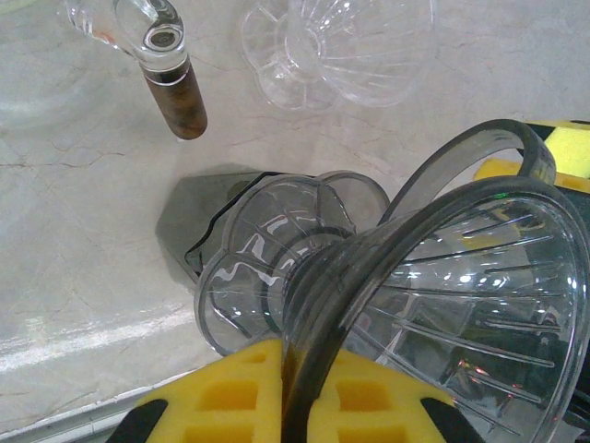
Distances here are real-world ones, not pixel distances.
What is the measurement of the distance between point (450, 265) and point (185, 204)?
0.169 meters

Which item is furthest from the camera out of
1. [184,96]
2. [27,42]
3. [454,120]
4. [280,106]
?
[454,120]

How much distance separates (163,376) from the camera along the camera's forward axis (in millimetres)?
245

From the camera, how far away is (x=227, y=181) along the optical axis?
0.829 feet

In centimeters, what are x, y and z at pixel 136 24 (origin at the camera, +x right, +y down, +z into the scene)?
(-5.3, -6.8, 12.4)

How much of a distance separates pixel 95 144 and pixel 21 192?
46 mm

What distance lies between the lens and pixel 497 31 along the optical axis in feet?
1.244

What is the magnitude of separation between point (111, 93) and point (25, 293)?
125 mm

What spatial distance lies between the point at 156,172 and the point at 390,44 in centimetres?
22.5

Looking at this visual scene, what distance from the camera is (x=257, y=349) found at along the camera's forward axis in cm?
8.3

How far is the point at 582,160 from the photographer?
23.0 centimetres

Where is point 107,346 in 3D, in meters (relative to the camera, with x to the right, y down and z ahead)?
(-0.115, 0.078, 0.226)

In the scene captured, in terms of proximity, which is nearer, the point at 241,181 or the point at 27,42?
the point at 27,42

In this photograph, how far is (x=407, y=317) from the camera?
14.3 cm

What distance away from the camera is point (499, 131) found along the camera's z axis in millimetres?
113

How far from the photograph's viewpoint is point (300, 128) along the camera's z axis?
0.907 ft

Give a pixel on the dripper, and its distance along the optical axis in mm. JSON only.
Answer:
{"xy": [442, 305], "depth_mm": 140}

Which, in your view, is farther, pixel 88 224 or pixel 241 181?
pixel 241 181
